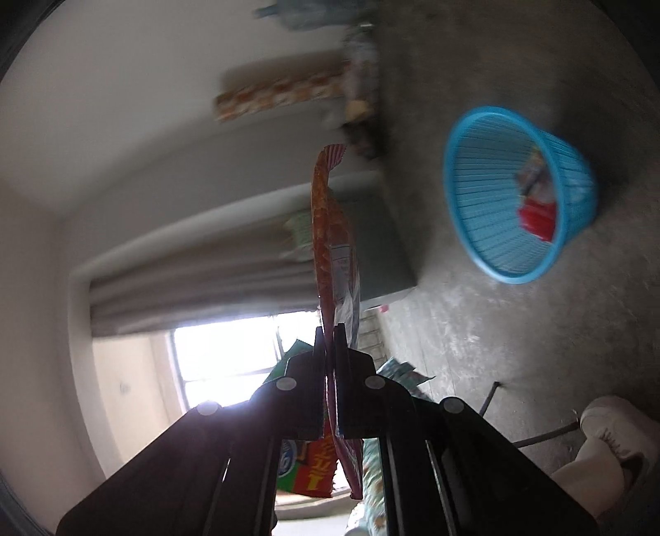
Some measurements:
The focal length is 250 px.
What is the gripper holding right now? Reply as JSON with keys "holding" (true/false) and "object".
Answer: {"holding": true, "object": "orange-red wrapper"}
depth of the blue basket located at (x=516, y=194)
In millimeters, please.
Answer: 381 mm
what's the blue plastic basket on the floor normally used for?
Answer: holding trash or small items
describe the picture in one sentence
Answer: A sideways view of a room with a bright window and a concrete floor, where a black gripper holds an orange-red wrapper near a blue plastic basket with a few wrappers inside.
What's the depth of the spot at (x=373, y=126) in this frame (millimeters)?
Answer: 1093 mm
